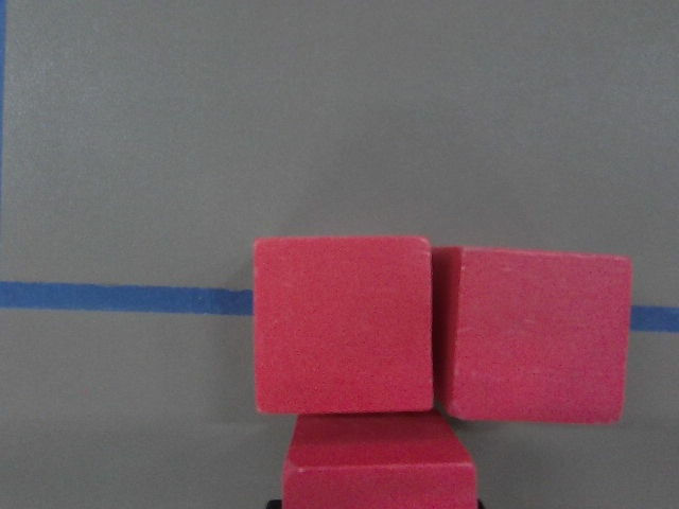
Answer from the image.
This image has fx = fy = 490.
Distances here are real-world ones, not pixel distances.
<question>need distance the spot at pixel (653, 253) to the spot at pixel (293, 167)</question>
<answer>5.7 inches</answer>
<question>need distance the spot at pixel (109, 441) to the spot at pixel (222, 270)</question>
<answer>3.0 inches</answer>
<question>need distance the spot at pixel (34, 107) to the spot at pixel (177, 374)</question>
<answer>4.5 inches</answer>
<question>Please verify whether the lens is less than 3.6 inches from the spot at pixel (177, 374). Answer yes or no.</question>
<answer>No</answer>
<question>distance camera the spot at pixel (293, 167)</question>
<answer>7.4 inches</answer>
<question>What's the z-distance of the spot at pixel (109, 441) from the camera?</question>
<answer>7.3 inches</answer>
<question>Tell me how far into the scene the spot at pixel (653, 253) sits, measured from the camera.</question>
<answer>7.6 inches</answer>
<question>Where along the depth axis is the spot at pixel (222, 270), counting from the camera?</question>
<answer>7.4 inches</answer>
